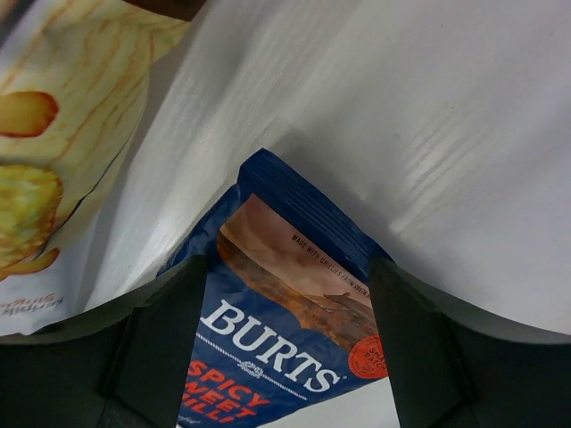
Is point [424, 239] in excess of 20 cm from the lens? no
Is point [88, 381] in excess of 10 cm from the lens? no
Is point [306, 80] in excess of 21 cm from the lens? no
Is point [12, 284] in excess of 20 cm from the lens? no
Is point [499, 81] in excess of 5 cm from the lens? yes
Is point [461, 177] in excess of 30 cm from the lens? no
